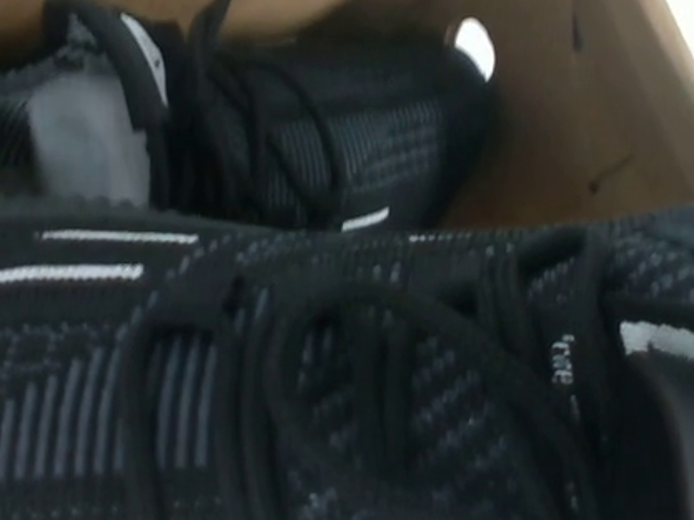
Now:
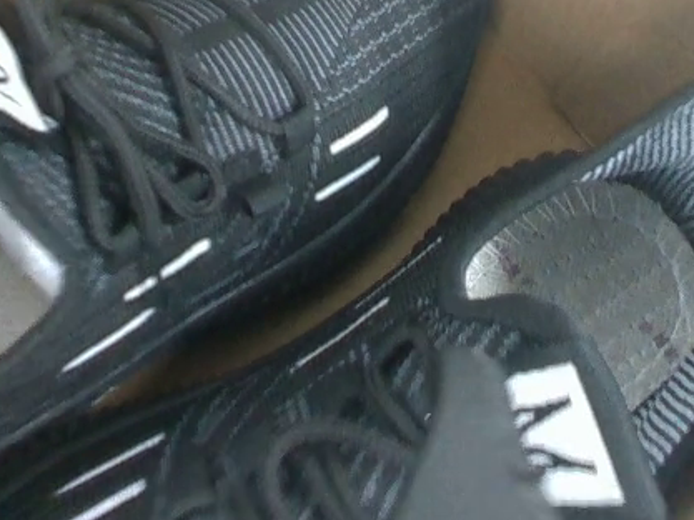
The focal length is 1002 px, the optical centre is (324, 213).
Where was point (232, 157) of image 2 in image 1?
[277, 207]
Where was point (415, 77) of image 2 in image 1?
[413, 194]
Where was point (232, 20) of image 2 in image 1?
[304, 106]
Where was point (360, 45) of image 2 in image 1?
[385, 157]
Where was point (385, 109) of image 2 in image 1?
[387, 209]
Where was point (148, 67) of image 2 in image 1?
[239, 121]
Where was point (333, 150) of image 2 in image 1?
[343, 228]
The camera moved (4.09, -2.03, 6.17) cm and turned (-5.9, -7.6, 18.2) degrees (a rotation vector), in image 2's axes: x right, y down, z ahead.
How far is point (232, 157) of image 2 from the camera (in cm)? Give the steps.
Same point in image 1: (277, 207)
Lens distortion: small
Without the rotation = (277, 207) rotated by (5.9, 7.6, -18.2) degrees = (392, 99)
Disparity in x = 392 - 232 = 160 px
Pixels from centre = 392 - 324 = 68 px
Depth = (focal length · move right - pixels from centre · move ahead) / disparity = (1002 · 4.09 - 68 · 6.17) / 160 = (4098.18 - 419.56) / 160 = 3678.62 / 160 = 23.0 cm
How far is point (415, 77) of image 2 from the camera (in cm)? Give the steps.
Same point in image 1: (413, 194)
Lens distortion: small
Without the rotation = (413, 194) rotated by (5.9, 7.6, -18.2) degrees = (521, 41)
Disparity in x = 521 - 415 = 106 px
Pixels from centre = 521 - 324 = 197 px
Depth = (focal length · move right - pixels from centre · move ahead) / disparity = (1002 · 4.09 - 197 · 6.17) / 106 = (4098.18 - 1215.49) / 106 = 2882.69 / 106 = 27.2 cm
